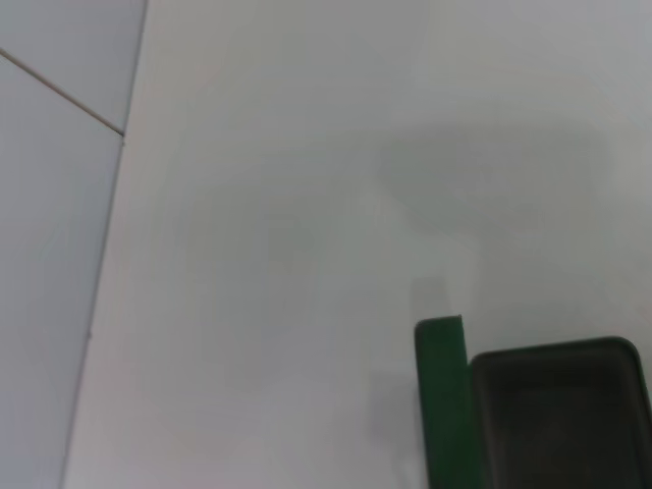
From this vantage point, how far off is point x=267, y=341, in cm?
35.5 cm

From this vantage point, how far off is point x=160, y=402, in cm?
37.5 cm

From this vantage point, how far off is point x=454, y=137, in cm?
34.1 cm

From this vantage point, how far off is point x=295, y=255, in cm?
36.3 cm

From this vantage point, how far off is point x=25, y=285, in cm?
36.4 cm

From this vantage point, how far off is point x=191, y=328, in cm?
38.2 cm

